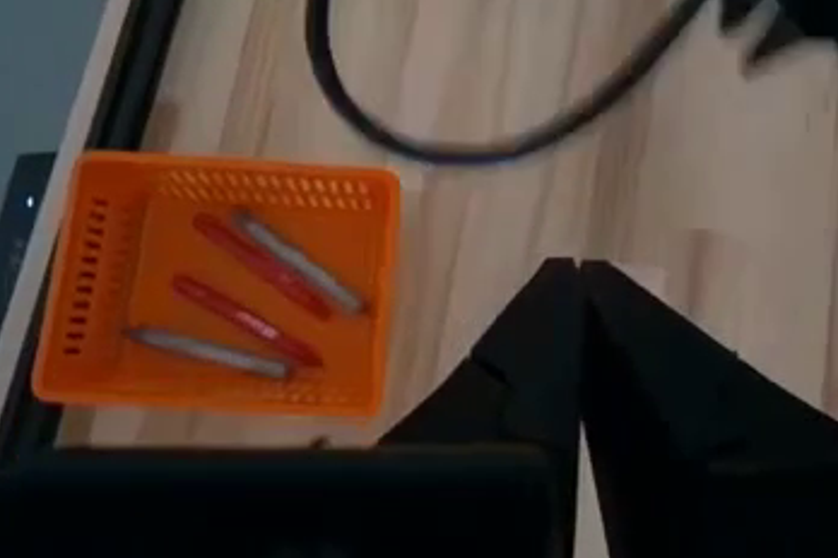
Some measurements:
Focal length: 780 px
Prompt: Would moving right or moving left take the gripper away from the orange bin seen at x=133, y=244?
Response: right

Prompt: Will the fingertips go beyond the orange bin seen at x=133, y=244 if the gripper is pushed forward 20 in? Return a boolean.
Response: true

